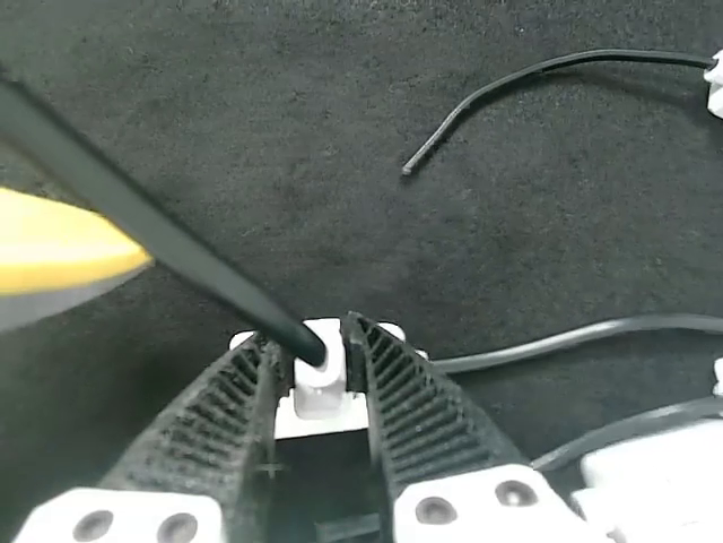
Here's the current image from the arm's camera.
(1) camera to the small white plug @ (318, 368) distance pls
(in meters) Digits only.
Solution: 0.116
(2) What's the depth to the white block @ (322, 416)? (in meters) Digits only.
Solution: 0.122
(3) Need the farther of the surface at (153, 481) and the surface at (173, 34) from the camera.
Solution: surface at (173, 34)
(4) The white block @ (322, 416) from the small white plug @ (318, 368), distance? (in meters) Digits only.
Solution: 0.014
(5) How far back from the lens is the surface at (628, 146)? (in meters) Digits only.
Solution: 0.190
